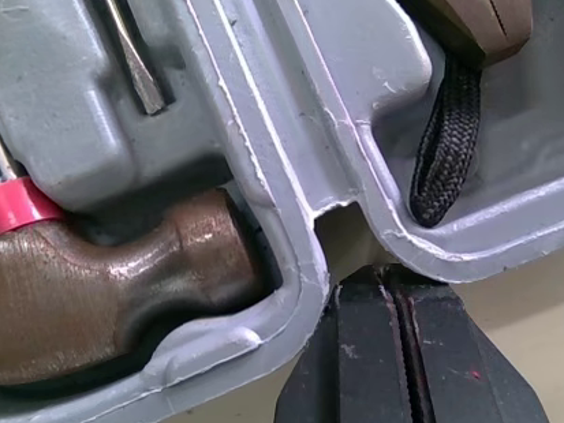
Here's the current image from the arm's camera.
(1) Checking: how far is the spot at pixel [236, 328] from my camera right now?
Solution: Approximately 8.1cm.
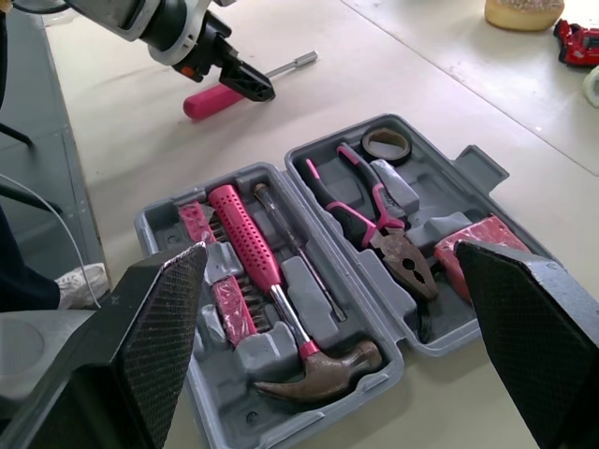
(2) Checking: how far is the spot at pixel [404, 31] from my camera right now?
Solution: Approximately 46.7cm.
